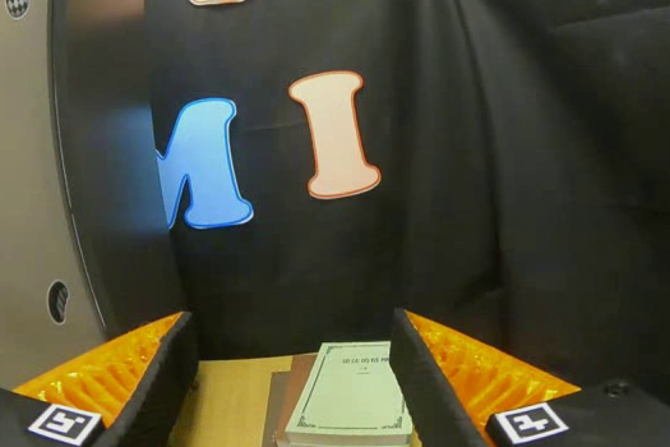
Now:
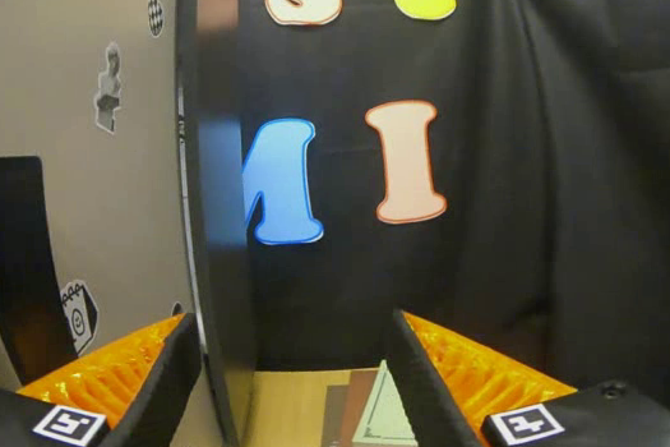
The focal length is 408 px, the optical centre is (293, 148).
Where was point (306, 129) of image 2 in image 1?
[227, 108]
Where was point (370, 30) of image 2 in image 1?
[290, 4]
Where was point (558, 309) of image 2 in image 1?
[510, 280]
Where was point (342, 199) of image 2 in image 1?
[270, 177]
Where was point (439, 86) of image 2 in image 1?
[365, 55]
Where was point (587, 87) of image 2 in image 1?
[518, 44]
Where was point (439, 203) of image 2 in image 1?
[373, 175]
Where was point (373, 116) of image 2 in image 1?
[296, 90]
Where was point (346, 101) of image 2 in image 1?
[268, 77]
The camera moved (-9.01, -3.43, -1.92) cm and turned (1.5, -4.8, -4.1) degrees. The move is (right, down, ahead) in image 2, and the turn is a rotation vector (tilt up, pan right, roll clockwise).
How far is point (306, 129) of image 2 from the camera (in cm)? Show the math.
Match in image 1: (227, 108)
Lens distortion: small
With the camera's turn undone = (227, 108) rotated by (-1.5, 4.8, 4.1) degrees = (264, 116)
Disparity in x = 264 − 306 = -42 px
Pixels from centre = 264 − 293 = -29 px
Depth = (focal length × move right − pixels from centre × move ahead) ÷ disparity = (408 × (-9.01) − (-29) × (-1.92)) ÷ (-42) = (-3676.08 − 55.68) ÷ (-42) = -3731.76 ÷ (-42) = 88.9 cm
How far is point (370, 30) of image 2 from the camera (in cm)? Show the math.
Match in image 1: (290, 4)
Lens distortion: too large to triangulate
Estimated depth ≈ 92.8 cm
